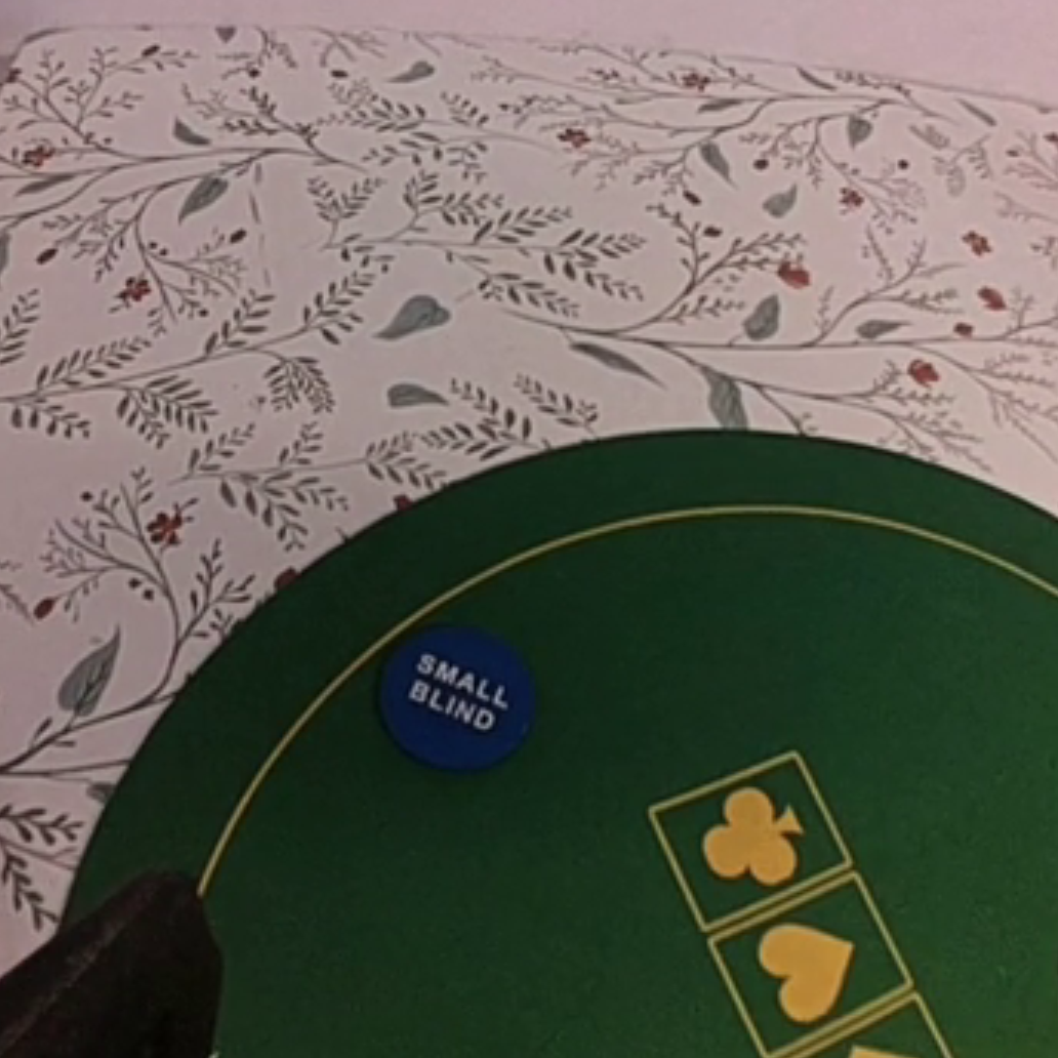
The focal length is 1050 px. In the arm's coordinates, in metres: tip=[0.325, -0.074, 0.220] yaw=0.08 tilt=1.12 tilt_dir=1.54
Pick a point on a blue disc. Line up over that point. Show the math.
Blue disc: at (456, 696)
Spot straight below the gripper: (477, 1046)
Gap right in the image ≈ -0.013 m
Gap up in the image ≈ 0.108 m
Image right, in the arm's axes = (cos(yaw), sin(yaw)) = (cos(0.08), sin(0.08)) = (0.997, 0.080)
Image up, in the arm's axes = (-sin(yaw), cos(yaw)) = (-0.080, 0.997)
Move = gap right × image right + gap up × image up = -0.013 × (0.997, 0.080) + 0.108 × (-0.080, 0.997) = (-0.022, 0.107) m
Goal = tip + move = (0.325, -0.074) + (-0.022, 0.107) = (0.303, 0.033) m
Length of the move = √((-0.022)² + 0.107²) = 0.109 m
Lined up before moving (within 0.02 m)? 0.109 ≥ 0.02, so no
